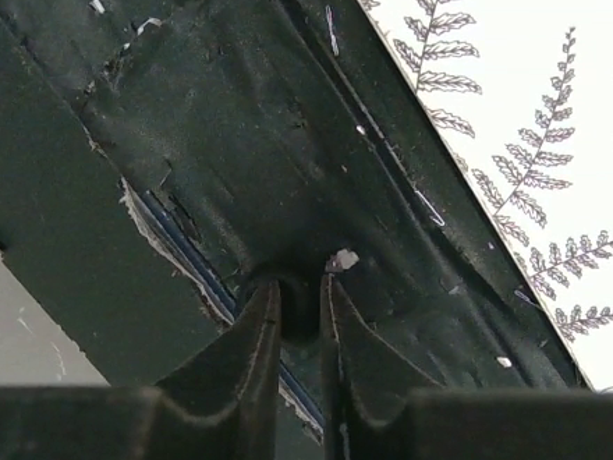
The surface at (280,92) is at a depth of 13.1cm.
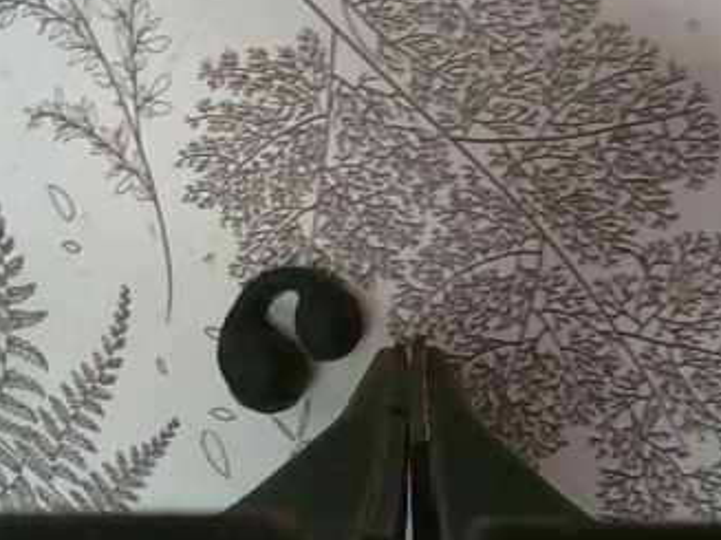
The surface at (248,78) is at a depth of 16.1cm.
